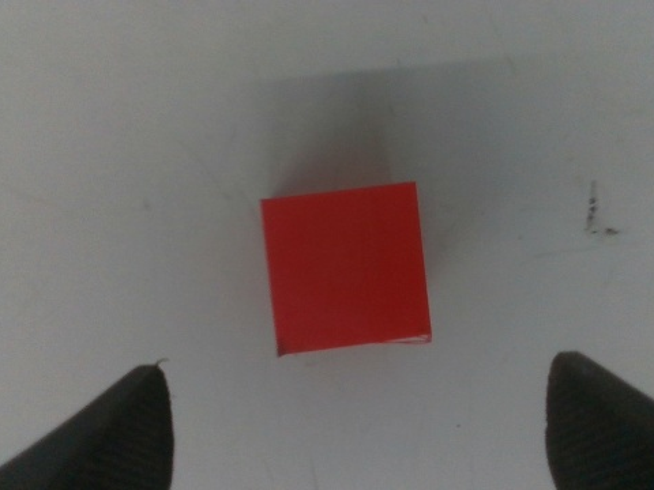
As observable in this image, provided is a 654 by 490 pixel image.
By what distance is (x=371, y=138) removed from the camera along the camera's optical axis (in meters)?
0.236

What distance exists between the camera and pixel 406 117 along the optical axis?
0.773 feet

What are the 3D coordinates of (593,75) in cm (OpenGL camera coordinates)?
(10.2, 6.5, -23.5)

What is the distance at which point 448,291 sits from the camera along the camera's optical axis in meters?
0.240

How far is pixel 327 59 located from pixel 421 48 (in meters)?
0.036

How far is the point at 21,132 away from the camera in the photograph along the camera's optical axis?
9.24 inches

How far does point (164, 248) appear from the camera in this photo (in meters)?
0.238

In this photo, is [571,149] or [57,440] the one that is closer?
[57,440]

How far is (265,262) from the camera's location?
0.783ft

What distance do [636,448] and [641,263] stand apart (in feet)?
0.574

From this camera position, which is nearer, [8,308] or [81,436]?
[81,436]

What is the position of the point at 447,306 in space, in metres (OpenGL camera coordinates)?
(0.047, -0.024, -0.241)

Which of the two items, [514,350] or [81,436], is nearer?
[81,436]

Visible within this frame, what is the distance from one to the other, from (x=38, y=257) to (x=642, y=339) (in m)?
0.237

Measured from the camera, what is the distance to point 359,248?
187 mm

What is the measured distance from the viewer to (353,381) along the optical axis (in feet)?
0.795

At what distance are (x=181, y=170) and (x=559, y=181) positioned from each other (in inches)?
5.72
